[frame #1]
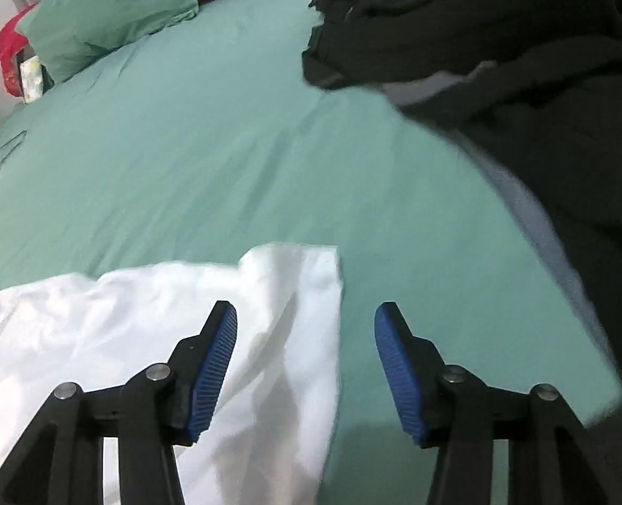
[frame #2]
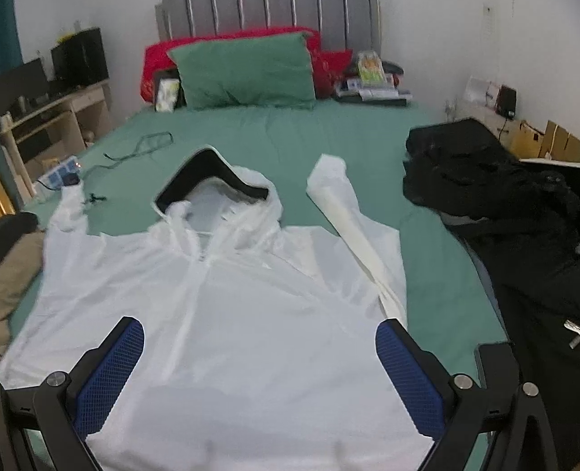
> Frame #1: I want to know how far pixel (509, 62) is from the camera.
roughly 15.8 centimeters
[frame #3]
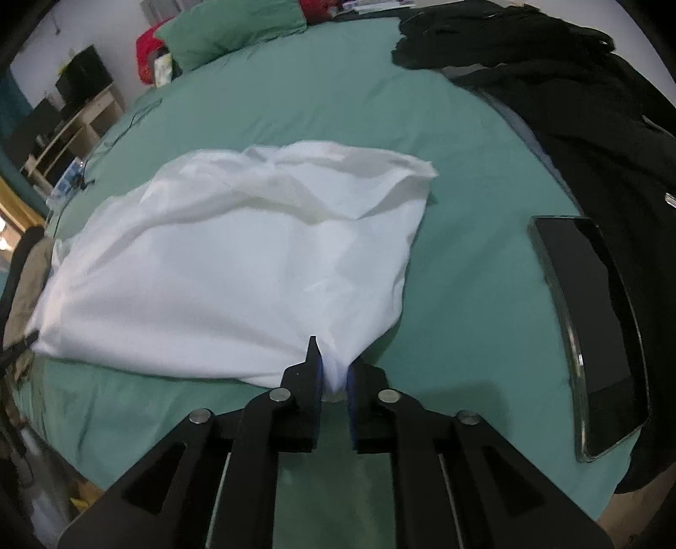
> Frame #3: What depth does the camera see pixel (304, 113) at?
roughly 24.2 centimeters
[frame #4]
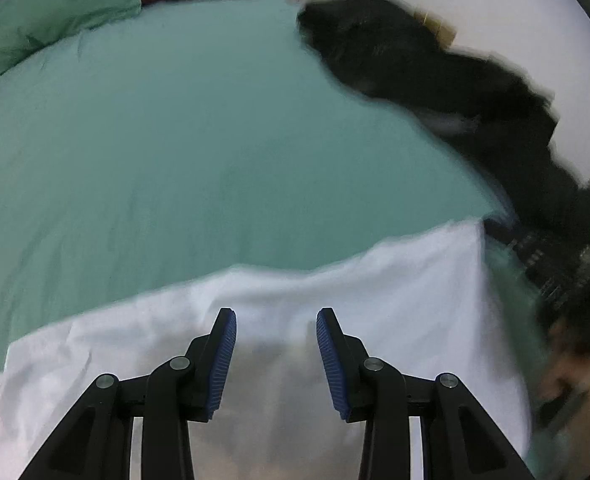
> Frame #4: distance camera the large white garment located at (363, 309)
roughly 14.5 centimeters
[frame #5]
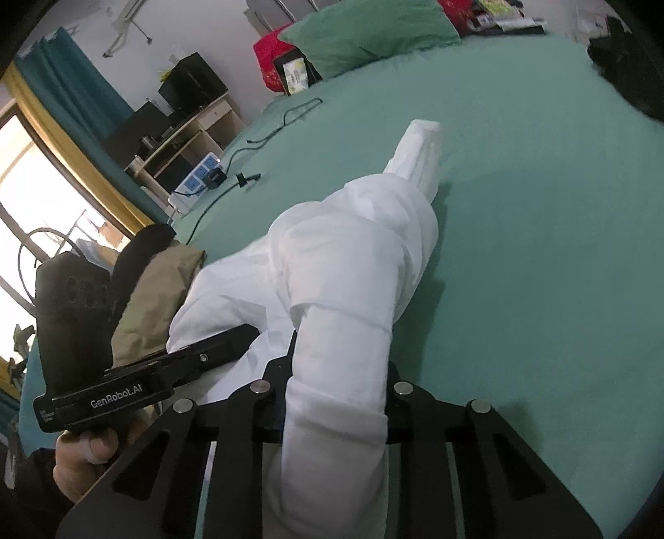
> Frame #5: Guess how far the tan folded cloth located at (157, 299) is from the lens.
roughly 29.0 centimeters
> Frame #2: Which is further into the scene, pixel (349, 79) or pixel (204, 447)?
pixel (349, 79)
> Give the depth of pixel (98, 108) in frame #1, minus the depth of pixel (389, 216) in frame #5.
33.1 centimeters
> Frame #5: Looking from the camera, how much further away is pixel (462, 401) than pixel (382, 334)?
roughly 2.6 centimeters
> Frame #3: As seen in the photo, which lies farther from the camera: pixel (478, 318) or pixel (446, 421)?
pixel (478, 318)
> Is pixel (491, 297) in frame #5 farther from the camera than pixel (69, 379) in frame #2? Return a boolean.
true
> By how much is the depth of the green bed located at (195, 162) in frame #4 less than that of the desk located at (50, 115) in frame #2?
100.4 centimeters
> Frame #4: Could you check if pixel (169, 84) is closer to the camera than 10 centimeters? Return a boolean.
false
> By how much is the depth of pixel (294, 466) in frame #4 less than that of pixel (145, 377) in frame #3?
4.5 centimeters
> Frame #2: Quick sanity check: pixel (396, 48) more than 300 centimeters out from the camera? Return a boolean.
false
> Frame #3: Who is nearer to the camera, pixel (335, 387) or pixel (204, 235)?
pixel (335, 387)
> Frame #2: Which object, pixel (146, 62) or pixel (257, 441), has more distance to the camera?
pixel (146, 62)
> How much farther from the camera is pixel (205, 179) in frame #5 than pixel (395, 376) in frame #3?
46.0 centimeters
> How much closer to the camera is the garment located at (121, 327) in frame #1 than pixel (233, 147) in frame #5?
62.6 centimeters
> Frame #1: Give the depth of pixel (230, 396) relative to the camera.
roughly 14.3 centimeters
